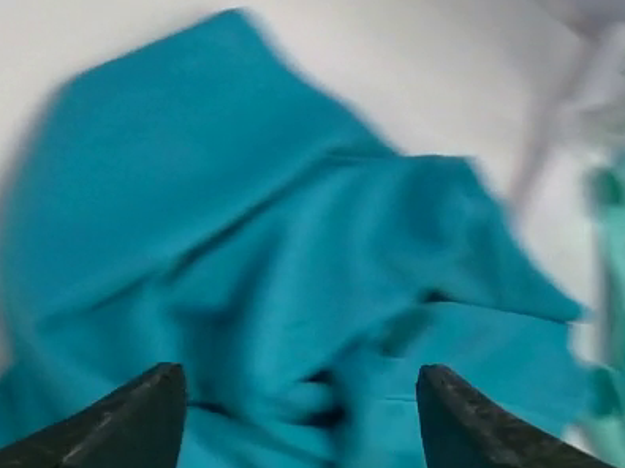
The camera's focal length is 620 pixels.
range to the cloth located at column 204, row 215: 26cm
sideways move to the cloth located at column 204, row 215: 4cm to the left
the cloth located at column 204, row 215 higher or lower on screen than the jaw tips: higher
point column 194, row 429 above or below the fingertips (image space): below
